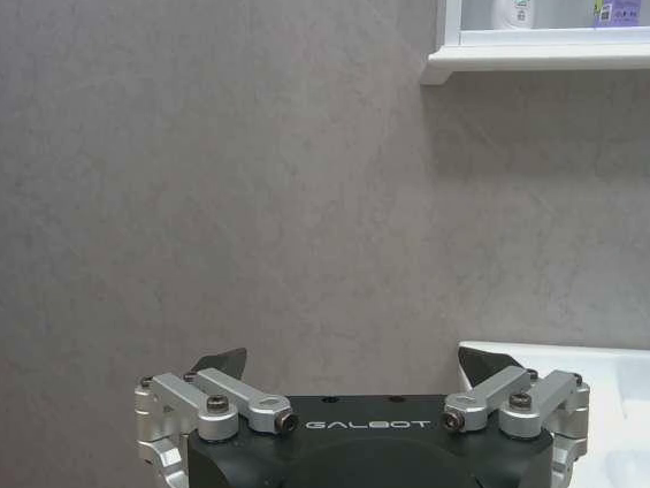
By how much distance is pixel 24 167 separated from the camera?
70.0 centimetres

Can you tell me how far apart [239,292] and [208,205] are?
141 millimetres

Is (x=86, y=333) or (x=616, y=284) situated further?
(x=86, y=333)

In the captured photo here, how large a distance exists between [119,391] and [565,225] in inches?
29.20

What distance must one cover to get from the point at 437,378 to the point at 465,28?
495 millimetres

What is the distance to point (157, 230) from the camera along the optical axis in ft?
2.29

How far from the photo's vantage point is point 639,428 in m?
0.56

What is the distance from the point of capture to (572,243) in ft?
2.05

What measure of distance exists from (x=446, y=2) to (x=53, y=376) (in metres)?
0.81

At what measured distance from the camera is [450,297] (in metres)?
0.66

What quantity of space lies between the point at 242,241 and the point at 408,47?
0.36 meters

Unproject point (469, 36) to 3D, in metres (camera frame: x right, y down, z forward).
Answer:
(0.162, -0.232, 0.508)

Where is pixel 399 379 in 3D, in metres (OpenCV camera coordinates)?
(0.115, 0.209, 0.693)

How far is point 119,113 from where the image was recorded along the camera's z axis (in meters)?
0.67

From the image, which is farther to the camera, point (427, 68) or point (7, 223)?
point (7, 223)

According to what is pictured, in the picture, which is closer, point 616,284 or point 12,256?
point 616,284

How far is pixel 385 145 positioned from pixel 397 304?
23.1 cm

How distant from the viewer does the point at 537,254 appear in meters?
0.63

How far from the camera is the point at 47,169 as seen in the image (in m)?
0.70

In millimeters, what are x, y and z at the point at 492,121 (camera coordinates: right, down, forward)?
(227, -165, 611)

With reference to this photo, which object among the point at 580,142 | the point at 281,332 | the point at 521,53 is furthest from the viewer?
the point at 281,332

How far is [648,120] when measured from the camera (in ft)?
1.92

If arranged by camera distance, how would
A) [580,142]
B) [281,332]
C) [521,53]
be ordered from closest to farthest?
[521,53] → [580,142] → [281,332]
